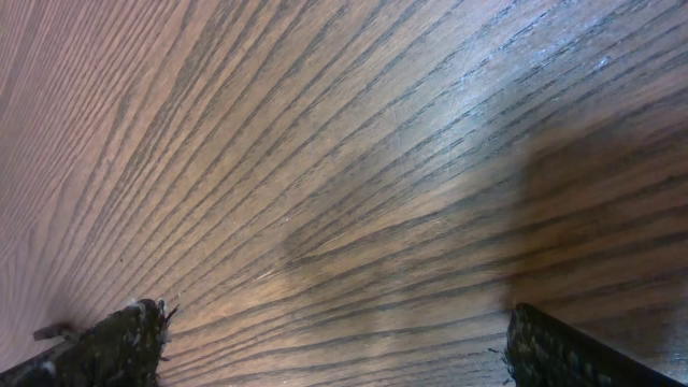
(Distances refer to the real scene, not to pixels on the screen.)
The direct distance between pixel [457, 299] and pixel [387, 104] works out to 2.6 in.
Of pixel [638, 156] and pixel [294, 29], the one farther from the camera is pixel [294, 29].
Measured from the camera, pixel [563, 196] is 3.7 in away.
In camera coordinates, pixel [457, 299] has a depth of 4.4 in.
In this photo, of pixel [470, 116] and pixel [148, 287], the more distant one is pixel [148, 287].
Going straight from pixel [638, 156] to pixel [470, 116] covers 1.6 in.
